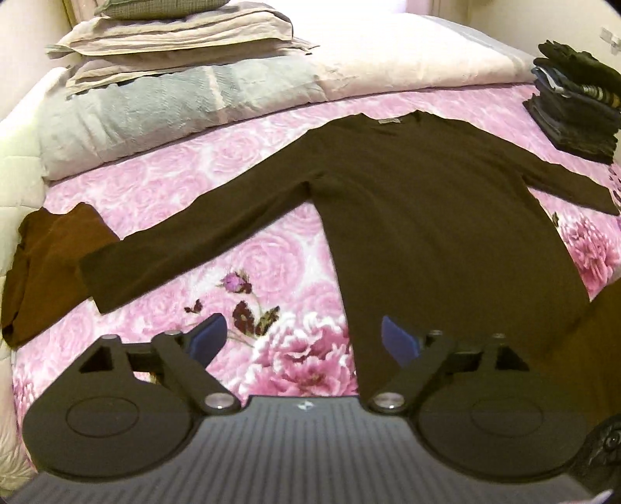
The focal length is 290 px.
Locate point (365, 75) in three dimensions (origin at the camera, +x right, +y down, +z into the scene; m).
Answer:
(0.151, -0.467, 0.667)

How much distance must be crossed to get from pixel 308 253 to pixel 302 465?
403 mm

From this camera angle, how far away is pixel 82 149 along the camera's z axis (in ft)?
1.805

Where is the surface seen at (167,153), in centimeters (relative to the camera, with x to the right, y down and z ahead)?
(-34.5, -23.2, 61.7)

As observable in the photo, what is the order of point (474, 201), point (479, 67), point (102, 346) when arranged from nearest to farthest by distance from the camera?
point (102, 346), point (474, 201), point (479, 67)

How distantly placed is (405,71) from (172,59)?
0.643 metres

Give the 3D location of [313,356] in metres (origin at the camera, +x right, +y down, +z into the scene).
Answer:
(0.006, 0.142, 0.361)

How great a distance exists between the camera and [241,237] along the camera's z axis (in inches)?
18.09

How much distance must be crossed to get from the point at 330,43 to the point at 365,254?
2.256 ft

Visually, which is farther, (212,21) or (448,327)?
(212,21)

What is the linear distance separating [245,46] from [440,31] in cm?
79.6

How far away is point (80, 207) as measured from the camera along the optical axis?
513 mm

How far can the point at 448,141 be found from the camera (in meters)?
0.574

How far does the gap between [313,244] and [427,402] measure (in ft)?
1.305

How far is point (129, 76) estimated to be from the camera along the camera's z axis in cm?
56.0

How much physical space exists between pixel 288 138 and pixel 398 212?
31.3 centimetres

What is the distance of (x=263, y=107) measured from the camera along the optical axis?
0.649m

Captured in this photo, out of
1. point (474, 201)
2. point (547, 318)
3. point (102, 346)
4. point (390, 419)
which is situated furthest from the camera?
point (474, 201)

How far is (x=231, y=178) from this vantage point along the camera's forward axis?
0.554m

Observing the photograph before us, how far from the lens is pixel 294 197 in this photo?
491 mm

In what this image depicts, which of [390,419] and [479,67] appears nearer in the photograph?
[390,419]

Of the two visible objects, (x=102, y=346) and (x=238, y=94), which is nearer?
(x=102, y=346)

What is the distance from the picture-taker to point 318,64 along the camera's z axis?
2.102ft
